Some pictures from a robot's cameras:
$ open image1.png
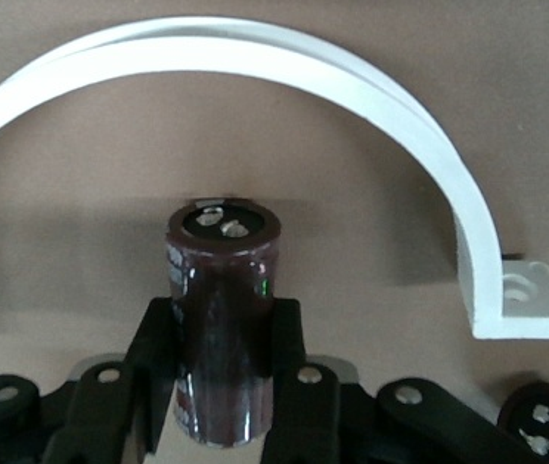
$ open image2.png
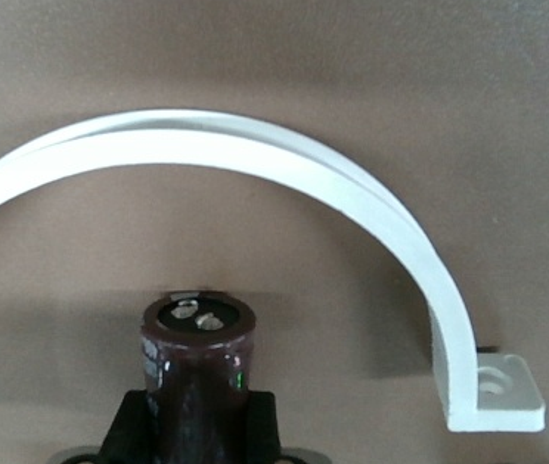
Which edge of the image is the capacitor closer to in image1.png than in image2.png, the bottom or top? Top
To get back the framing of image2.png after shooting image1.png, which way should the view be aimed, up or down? Up
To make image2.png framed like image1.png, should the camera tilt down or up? Down
